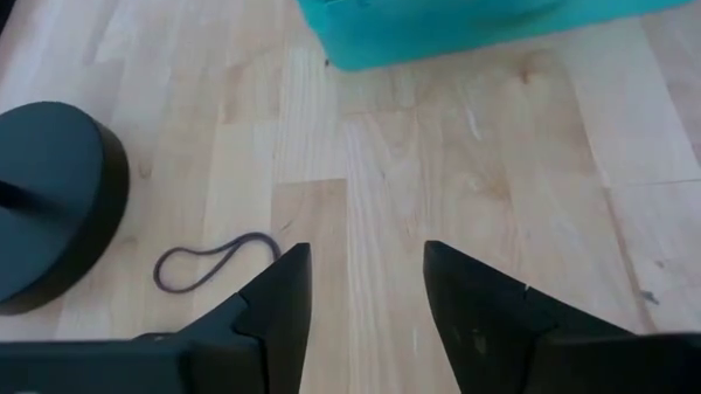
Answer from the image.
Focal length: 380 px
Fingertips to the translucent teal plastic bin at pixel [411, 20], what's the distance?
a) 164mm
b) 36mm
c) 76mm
a

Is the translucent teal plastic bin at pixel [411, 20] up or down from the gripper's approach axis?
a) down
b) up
b

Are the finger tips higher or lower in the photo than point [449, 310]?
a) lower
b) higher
b

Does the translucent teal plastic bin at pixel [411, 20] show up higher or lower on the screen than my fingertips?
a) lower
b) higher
b

